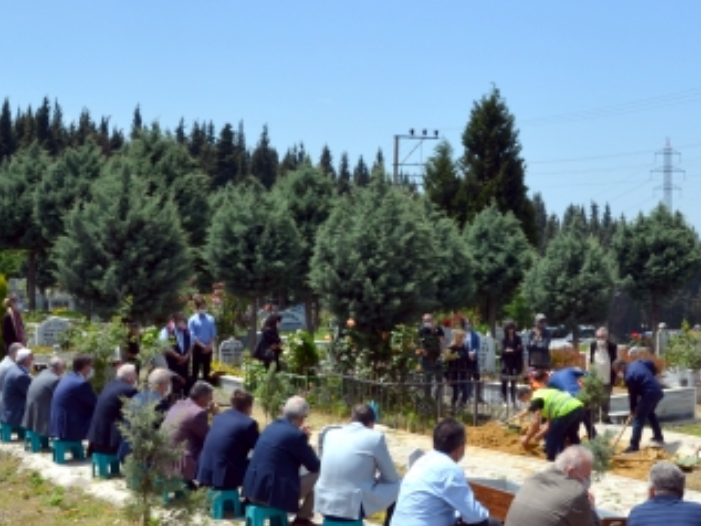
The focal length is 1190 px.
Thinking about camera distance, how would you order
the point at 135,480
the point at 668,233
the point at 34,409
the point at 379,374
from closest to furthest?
the point at 135,480 < the point at 34,409 < the point at 379,374 < the point at 668,233

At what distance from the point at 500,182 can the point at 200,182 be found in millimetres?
14269

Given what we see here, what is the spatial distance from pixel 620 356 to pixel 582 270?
13.3 meters

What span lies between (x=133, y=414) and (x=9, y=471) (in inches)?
255

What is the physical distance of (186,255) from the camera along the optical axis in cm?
2822

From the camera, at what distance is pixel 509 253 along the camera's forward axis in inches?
1549

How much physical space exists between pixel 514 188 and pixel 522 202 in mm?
743

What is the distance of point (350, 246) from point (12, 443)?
6174 millimetres

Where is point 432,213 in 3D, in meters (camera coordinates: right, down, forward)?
(1.81, -1.10, 26.29)

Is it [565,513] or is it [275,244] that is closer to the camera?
[565,513]

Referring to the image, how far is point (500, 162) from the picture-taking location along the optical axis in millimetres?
54780

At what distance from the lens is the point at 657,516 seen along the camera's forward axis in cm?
678

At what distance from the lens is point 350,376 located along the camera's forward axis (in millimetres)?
18827

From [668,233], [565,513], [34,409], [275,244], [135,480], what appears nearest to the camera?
[565,513]

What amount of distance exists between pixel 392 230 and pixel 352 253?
2.43 feet

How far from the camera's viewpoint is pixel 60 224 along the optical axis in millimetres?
45651

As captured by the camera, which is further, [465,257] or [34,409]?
[465,257]

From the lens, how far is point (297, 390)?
725 inches

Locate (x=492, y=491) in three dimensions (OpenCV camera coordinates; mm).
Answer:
(1244, 2013, 10378)

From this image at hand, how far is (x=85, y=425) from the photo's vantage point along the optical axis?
1465cm

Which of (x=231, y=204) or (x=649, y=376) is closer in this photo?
(x=649, y=376)

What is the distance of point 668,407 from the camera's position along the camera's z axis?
20.8 m

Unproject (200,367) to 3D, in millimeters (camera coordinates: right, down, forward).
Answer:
(-2439, 1715, 19591)
